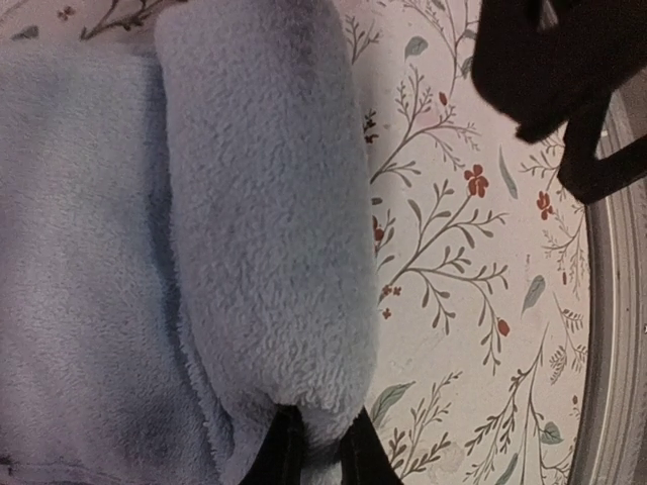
axial distance tip to the light blue terry towel at column 187, row 275 ... 0.8 inches
TCP correction for the light blue terry towel at column 187, row 275 ... Left 1.6 inches; up 1.4 inches
